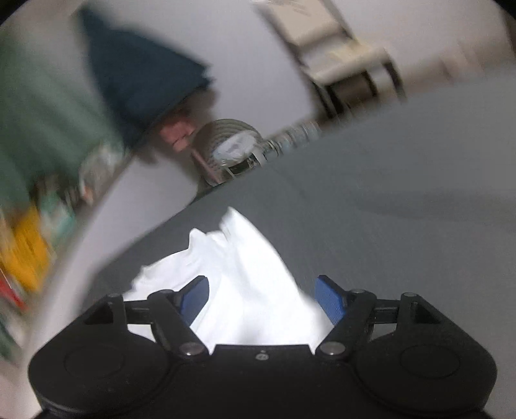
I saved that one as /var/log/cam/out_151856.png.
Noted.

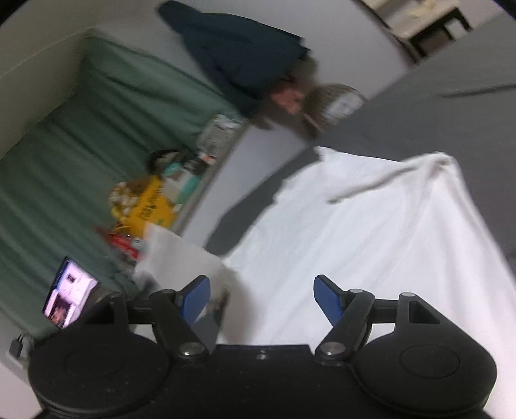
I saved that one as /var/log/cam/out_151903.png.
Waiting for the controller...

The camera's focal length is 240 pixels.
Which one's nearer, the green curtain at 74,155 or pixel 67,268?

Between the green curtain at 74,155 and pixel 67,268, the one closer to the camera is pixel 67,268.

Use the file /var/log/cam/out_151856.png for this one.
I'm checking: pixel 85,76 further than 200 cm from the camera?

no

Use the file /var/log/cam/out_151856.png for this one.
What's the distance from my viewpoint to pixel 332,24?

Seen from the camera, pixel 332,24 lies at a depth of 99.4 cm.

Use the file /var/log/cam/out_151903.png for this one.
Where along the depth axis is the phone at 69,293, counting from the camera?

The distance from the camera to the phone at 69,293 comes out to 64.7 cm.

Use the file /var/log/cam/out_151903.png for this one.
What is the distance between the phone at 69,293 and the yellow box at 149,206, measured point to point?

The distance separating the phone at 69,293 and the yellow box at 149,206 is roughly 59.6 cm.

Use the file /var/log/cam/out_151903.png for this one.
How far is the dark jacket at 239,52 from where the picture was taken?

Looking through the camera, the dark jacket at 239,52 is about 105.4 cm away.

